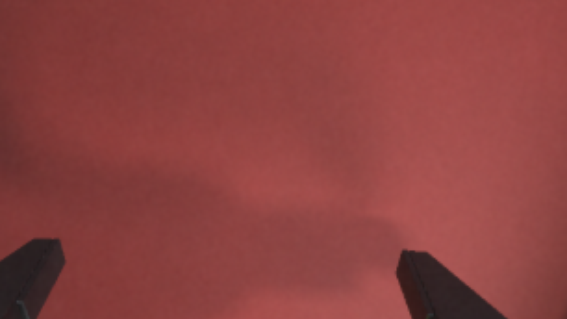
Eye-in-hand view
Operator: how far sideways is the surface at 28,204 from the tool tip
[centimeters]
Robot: Measured left/right from the fingertips, the surface at 28,204 sits 5.4 cm to the left.
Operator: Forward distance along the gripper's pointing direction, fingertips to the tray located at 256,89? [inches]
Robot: Depth-wise, along the approach, the tray located at 256,89 lies in front of the fingers by 1.0 in.
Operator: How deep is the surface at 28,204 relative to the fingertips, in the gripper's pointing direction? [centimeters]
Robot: Measured along the approach axis, the fingertips are short of the surface at 28,204 by 1.7 cm.
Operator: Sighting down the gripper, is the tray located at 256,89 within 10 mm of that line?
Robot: Nope
